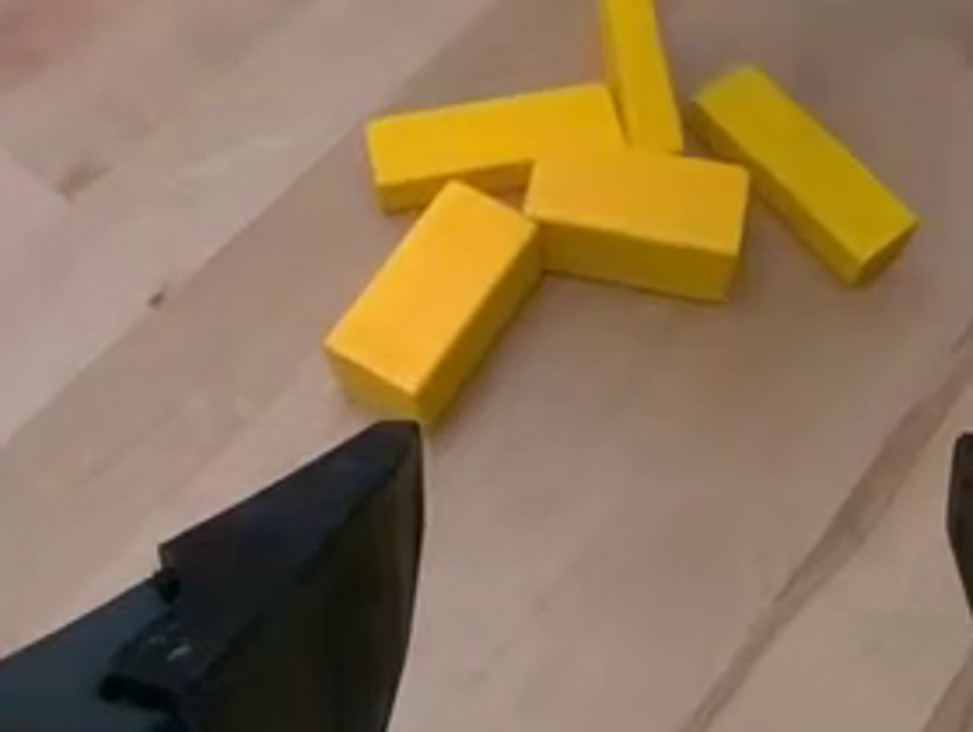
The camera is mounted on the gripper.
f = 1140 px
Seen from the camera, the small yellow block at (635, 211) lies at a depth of 31.3 centimeters.
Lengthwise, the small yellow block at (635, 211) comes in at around 6.0 centimeters.
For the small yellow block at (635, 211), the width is 3.7 centimeters.
